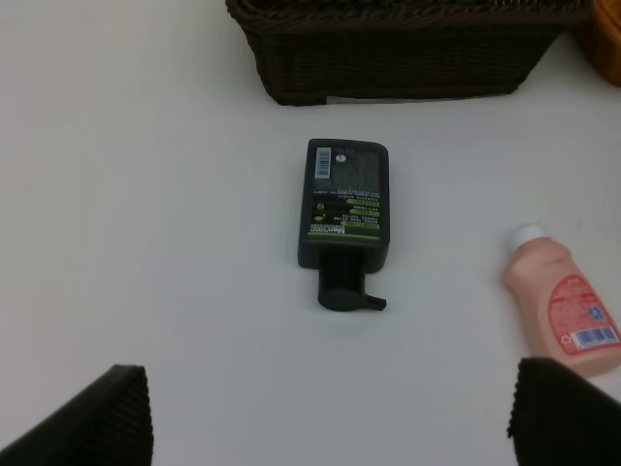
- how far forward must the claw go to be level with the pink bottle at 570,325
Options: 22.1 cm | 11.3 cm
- 22.1 cm
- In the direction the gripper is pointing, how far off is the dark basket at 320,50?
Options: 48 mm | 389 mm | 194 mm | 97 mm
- 389 mm
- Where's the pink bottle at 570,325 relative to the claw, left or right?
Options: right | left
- right
